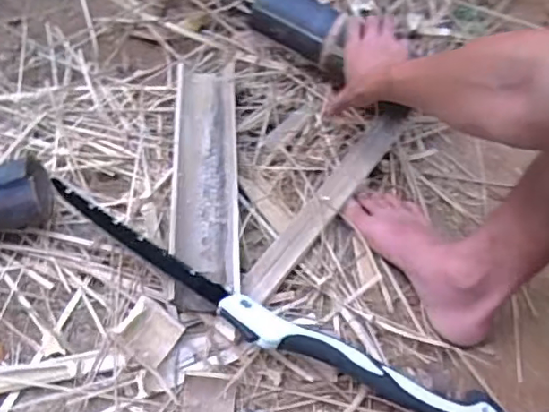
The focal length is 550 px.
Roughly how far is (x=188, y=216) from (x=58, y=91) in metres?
0.327

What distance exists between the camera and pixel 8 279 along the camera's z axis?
27.22 inches

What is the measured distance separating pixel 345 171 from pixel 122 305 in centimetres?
36.6

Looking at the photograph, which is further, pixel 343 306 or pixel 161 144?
pixel 161 144

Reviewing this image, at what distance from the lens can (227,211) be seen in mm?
729

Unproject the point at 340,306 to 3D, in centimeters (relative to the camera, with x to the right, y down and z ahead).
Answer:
(8.1, 12.7, 70.8)

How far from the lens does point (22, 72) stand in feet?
2.891

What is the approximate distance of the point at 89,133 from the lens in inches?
31.69

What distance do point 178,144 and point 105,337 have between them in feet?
0.924

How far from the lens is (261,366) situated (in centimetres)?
66.8

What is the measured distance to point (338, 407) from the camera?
66.4 cm

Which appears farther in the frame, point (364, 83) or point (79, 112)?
point (79, 112)

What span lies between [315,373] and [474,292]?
20.1cm

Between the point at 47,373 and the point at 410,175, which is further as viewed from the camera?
the point at 410,175

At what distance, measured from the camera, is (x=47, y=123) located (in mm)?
812

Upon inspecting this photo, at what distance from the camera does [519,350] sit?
0.703 metres

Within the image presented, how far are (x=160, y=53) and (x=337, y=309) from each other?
0.525 meters

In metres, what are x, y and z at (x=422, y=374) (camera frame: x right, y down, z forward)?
(0.170, 0.197, 0.671)

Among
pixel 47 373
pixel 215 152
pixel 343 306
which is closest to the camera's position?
pixel 47 373

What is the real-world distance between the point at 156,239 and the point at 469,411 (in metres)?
0.413

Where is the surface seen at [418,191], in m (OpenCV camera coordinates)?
(0.204, -0.021, 0.823)

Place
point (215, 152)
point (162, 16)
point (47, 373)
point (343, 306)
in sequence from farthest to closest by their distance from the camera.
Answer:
1. point (162, 16)
2. point (215, 152)
3. point (343, 306)
4. point (47, 373)

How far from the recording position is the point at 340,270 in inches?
29.00
